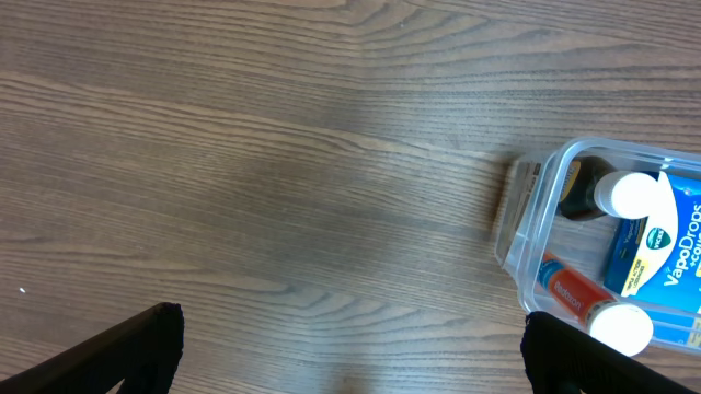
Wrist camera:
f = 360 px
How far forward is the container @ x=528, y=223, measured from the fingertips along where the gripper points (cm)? In the pointing direction, the distance still to close between the jaws and the container @ x=528, y=223 is 15.4 cm.
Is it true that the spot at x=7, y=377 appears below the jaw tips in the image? Yes.
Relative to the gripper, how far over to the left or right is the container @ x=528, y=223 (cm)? The left/right gap between the gripper fingers and the container @ x=528, y=223 measures 13.0 cm right.
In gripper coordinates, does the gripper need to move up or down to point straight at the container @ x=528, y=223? To aim directly at the container @ x=528, y=223, the end effector must shift, in its own frame, down.
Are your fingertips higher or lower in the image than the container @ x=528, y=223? In the image, the fingertips appear lower than the container @ x=528, y=223.
